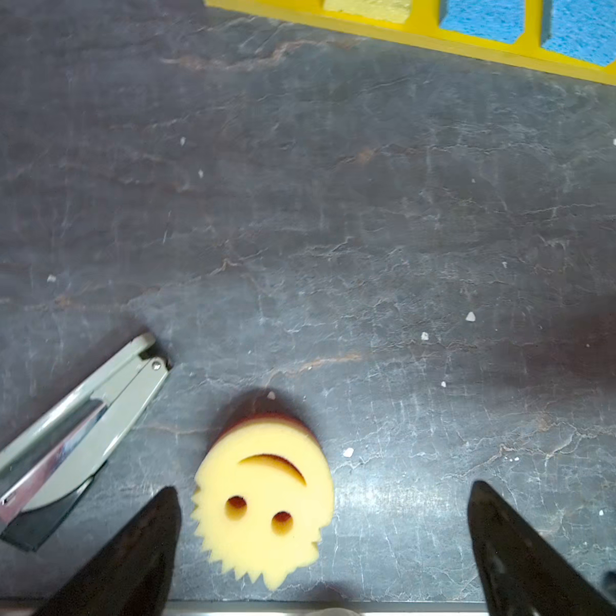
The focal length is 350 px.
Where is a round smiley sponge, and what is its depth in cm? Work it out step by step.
Location: (264, 497)
Opposite edges: (195, 474), (329, 522)
Span in pixels = √((329 - 195)² + (522 - 474)²) = 142 px
True span ≈ 10.1 cm
Distance from the camera = focal length · true span / span in pixels = 350 · 10.1 / 142 = 24.9 cm
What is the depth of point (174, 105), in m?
0.29
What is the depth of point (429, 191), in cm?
32.2
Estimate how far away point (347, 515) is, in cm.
29.1
